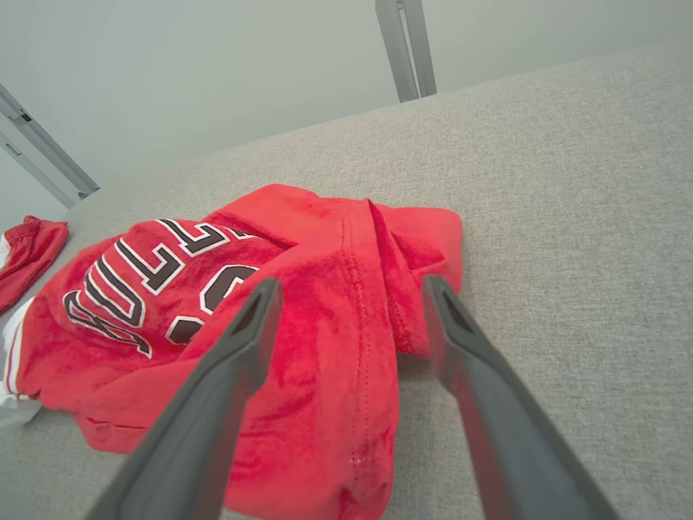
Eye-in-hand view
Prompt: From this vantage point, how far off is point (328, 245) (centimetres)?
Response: The depth is 17.6 centimetres.

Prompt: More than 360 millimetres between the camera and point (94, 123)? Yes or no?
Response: yes

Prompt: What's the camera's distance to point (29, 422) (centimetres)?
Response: Close to 27.9 centimetres.

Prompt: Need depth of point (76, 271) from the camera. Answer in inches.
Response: Maybe 9.8 inches.

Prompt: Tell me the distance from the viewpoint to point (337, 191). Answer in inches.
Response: Around 12.4 inches.

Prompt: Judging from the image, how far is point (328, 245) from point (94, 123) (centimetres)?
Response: 102.3 centimetres

